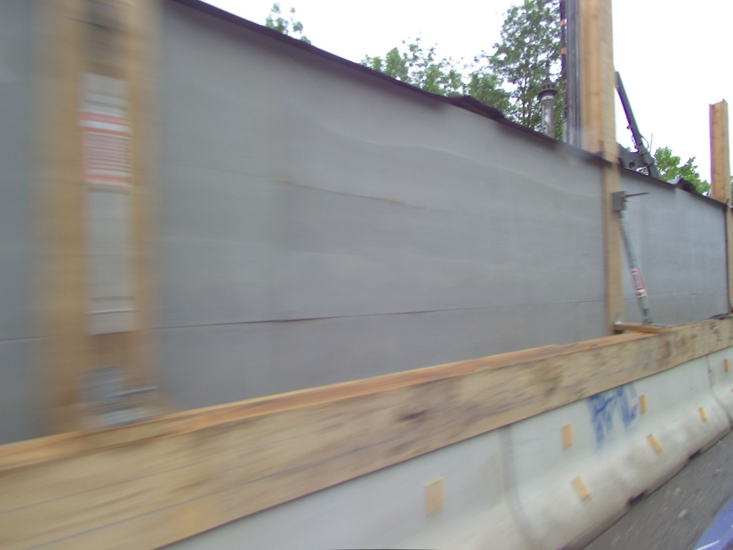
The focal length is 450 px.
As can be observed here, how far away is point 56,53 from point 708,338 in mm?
5520

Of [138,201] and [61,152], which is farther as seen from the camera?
[138,201]

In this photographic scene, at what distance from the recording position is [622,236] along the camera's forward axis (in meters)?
4.21

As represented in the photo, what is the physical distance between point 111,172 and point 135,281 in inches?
15.5

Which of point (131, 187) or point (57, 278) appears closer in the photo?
point (57, 278)

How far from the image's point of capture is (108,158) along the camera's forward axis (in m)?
1.55

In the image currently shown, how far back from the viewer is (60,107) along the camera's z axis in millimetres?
1603

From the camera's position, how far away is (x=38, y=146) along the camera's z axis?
5.14ft

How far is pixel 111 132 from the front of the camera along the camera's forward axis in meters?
1.58

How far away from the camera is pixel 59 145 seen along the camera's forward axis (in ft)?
5.18

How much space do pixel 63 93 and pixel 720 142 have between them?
845 cm

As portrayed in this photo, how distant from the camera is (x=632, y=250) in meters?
4.43

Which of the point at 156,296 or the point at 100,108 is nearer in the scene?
the point at 100,108

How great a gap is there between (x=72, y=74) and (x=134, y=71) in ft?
0.67

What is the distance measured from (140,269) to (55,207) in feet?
1.09

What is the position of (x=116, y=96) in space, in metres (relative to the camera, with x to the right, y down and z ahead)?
(-0.92, -0.63, 1.71)

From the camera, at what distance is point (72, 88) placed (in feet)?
5.31

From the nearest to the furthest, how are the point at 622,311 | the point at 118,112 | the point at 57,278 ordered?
1. the point at 57,278
2. the point at 118,112
3. the point at 622,311

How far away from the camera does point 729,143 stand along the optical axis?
6660 mm

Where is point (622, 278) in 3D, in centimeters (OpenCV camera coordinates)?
(242, 4, 419)

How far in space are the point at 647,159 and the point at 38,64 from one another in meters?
17.1

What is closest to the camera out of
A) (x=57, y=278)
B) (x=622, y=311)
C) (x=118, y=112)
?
(x=57, y=278)

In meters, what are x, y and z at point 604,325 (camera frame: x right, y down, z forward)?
(2.14, 0.43, 3.99)
